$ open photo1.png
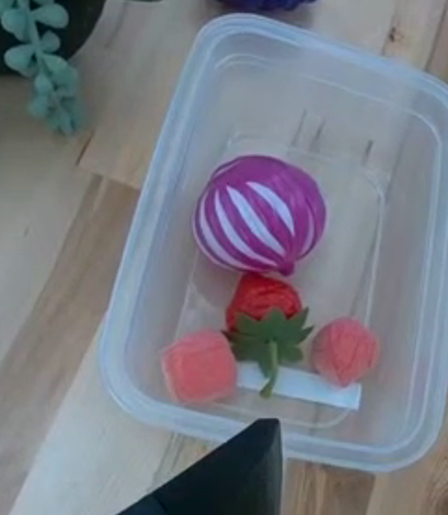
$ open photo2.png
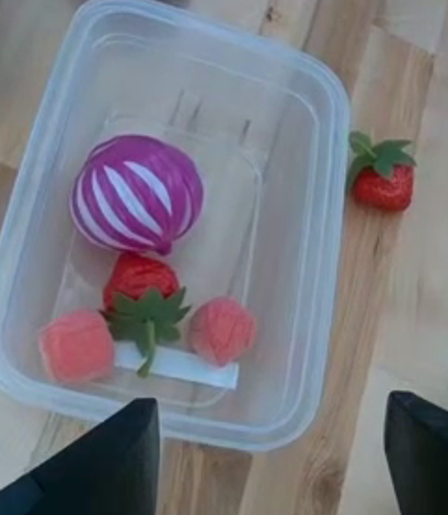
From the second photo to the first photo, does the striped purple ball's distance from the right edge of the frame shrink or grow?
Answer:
Shrink.
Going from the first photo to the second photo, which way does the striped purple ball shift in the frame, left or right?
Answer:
Left.
